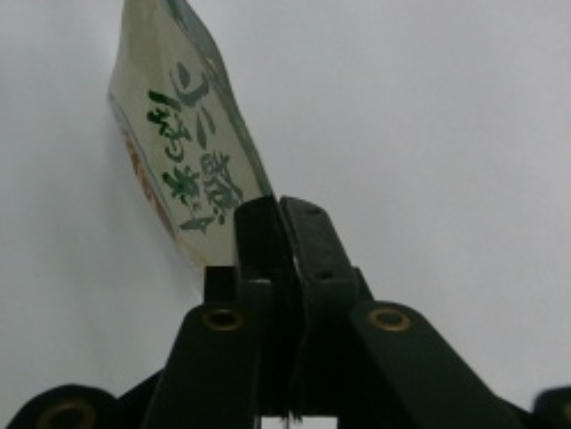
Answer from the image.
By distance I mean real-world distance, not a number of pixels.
From the point at (349, 125) to the point at (102, 198) it is 14.3cm.
As the crow flies, the point at (512, 216) to the point at (363, 69) is 12.6cm.
Judging by eye, the point at (102, 198) is 24.4cm from the camera.
The Euclidean distance from the point at (370, 278) to the point at (127, 411) measures 23.3cm.
The distance from the camera to the point at (363, 69) is 29.4cm.
In camera coordinates, the point at (370, 278) has a depth of 28.4cm.
